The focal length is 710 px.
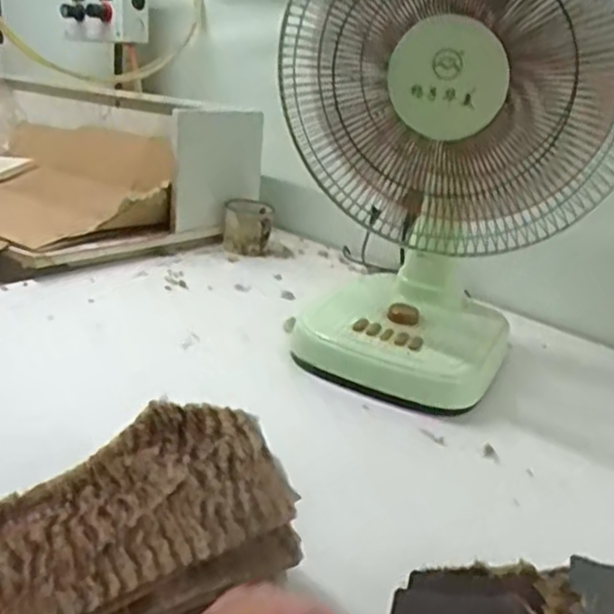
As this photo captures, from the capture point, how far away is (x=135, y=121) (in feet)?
4.594

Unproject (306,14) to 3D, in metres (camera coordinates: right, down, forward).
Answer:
(-0.001, -0.332, 0.791)

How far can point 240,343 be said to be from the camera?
34.82 inches

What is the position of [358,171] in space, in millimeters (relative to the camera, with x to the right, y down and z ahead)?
(68, -179, 934)

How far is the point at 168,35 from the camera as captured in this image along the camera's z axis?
143.9cm

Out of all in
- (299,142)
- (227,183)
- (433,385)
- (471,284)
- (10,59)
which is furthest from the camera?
(10,59)

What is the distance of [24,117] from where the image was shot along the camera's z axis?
1643 mm

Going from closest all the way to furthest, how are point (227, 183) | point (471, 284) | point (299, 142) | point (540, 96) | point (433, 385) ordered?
1. point (540, 96)
2. point (433, 385)
3. point (299, 142)
4. point (471, 284)
5. point (227, 183)

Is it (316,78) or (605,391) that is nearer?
(316,78)

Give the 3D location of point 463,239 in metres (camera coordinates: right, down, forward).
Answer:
(0.188, -0.081, 0.849)

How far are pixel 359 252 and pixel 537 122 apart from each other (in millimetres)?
582

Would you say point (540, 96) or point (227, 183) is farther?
point (227, 183)

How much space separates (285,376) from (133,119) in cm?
78.3

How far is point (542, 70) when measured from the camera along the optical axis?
2.267 ft

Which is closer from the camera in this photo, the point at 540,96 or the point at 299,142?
the point at 540,96

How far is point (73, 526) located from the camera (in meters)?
0.474

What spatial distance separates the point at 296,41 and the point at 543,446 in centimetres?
52.9

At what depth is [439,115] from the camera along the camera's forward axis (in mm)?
713

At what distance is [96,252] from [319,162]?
37.2 cm

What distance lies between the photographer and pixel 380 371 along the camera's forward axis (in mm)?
830

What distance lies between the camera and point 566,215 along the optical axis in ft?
2.632

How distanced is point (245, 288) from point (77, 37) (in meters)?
0.834

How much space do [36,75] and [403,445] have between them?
1227 millimetres
